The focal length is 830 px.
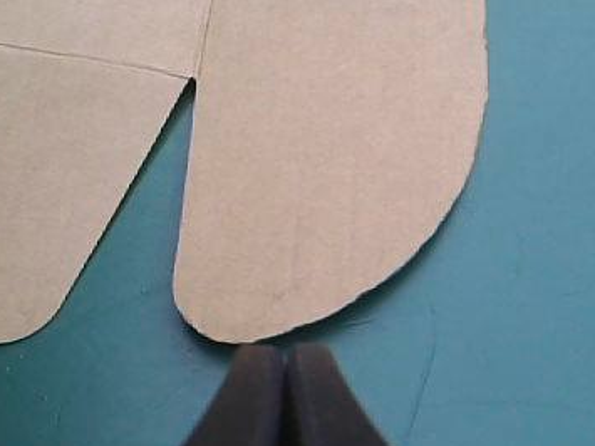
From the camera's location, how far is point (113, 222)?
0.850 feet

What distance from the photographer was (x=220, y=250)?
0.838ft

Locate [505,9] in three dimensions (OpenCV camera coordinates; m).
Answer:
(0.076, -0.078, 0.302)

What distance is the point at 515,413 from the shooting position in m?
0.240

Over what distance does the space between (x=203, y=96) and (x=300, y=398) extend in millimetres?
191

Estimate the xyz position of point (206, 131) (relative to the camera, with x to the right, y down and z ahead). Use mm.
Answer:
(-30, -30, 273)

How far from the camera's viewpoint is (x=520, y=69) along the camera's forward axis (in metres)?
0.291

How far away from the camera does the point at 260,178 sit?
0.874 feet

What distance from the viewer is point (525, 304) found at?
254mm

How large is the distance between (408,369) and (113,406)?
3.35 inches

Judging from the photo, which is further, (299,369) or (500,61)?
(500,61)

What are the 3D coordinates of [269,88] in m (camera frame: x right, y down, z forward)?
(-0.010, -0.046, 0.281)

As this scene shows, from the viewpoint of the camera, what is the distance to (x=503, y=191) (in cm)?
27.0

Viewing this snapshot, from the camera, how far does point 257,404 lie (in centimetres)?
9.9

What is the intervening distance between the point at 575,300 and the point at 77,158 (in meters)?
0.162

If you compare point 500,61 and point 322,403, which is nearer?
point 322,403

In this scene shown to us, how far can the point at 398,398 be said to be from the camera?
240 mm

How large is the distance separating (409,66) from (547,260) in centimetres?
8.1

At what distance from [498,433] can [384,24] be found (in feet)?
0.472

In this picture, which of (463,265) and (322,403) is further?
(463,265)

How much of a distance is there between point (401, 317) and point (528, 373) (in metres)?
0.039
